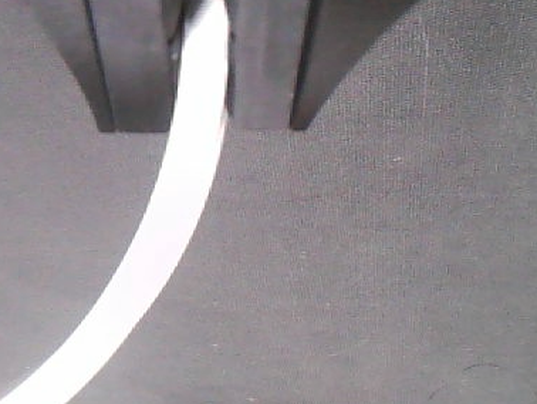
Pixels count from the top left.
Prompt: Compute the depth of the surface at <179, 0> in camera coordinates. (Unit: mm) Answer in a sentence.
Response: The surface at <179, 0> appears at a camera distance of 93 millimetres.

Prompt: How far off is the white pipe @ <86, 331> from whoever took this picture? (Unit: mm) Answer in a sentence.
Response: The camera is separated from the white pipe @ <86, 331> by 113 millimetres.

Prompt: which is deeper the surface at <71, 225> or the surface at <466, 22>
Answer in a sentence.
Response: Depth comparison of the surface at <71, 225> and the surface at <466, 22>: the farther is the surface at <71, 225>.

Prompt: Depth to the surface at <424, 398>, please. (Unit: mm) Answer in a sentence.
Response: The photo places the surface at <424, 398> at a depth of 754 millimetres.

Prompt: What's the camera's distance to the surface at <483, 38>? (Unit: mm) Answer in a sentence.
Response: The surface at <483, 38> appears at a camera distance of 426 millimetres.

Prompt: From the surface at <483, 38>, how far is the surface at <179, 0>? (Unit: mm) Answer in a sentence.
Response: Measured point to point, the surface at <483, 38> and the surface at <179, 0> are 365 millimetres apart.

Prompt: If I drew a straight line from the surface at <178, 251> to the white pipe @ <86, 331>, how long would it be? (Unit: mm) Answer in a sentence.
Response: As the crow flies, the surface at <178, 251> to the white pipe @ <86, 331> is 20 millimetres.

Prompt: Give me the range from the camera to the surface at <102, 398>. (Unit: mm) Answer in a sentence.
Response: In this image, the depth of the surface at <102, 398> is roughly 838 millimetres.

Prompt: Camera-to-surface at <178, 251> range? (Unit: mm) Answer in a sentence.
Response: Seen from the camera, the surface at <178, 251> lies at a depth of 115 millimetres.

